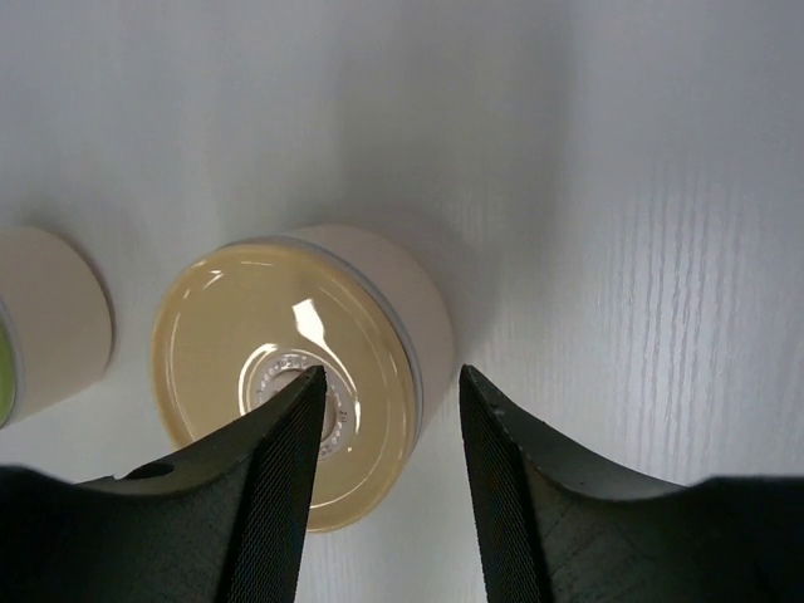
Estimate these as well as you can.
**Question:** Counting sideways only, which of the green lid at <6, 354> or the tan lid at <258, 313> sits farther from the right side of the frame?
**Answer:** the green lid

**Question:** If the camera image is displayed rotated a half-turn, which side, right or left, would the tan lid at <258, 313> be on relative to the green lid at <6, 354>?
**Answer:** left

